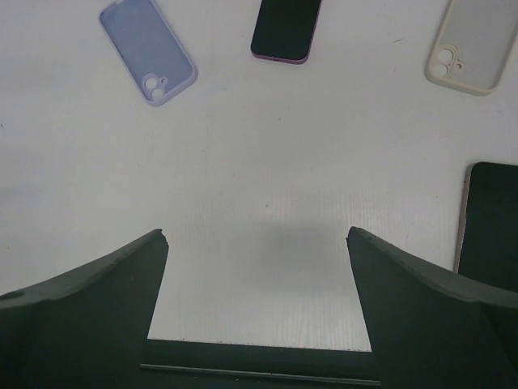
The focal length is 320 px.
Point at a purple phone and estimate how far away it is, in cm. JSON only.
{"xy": [286, 22], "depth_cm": 37.4}
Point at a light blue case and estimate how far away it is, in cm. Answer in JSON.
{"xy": [159, 65], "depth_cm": 39.9}
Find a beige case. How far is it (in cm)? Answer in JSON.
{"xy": [473, 44], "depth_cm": 34.4}
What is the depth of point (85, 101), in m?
0.41
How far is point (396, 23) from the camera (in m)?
0.36
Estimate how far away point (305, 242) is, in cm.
35.4
